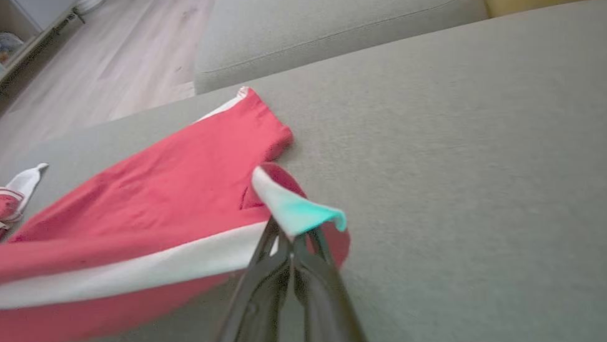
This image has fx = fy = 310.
1. Taking depth into account, what's the distance between the spot at 389,18 and the spot at 429,93?
A. 3 in
B. 6 in
C. 11 in
C.
2. How far is the spot at 40,84 from where the picture was taken?
A. 77 in
B. 131 in
A.
3. Tell me the distance between the camera and the spot at 403,73.
A. 14 in
B. 8 in
A.
4. Report the depth difference of the spot at 5,120 with respect to the spot at 389,18.
A. 25 in
B. 48 in
C. 13 in
D. 7 in
B.
